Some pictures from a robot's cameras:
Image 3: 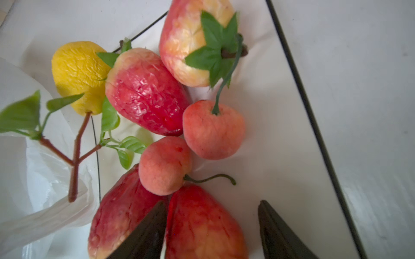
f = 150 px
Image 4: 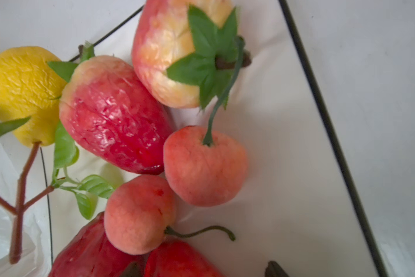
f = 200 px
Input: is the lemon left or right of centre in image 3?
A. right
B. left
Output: B.
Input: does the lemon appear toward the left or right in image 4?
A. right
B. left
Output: B.
